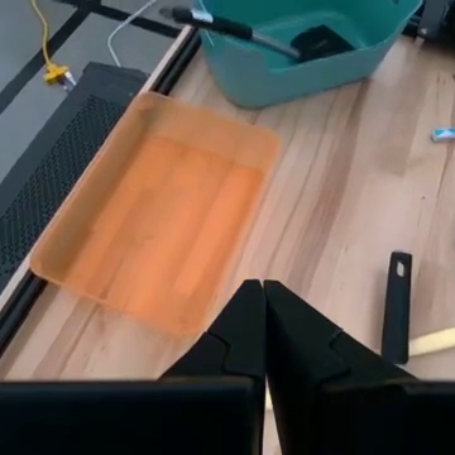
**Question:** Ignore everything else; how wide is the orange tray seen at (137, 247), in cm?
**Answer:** Somewhere near 19.5 cm.

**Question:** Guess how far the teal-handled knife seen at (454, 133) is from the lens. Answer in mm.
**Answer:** Maybe 552 mm.

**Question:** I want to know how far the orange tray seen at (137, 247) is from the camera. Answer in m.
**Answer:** It's about 0.482 m away.

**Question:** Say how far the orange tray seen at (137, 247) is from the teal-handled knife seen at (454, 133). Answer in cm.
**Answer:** Looks like 44.8 cm.

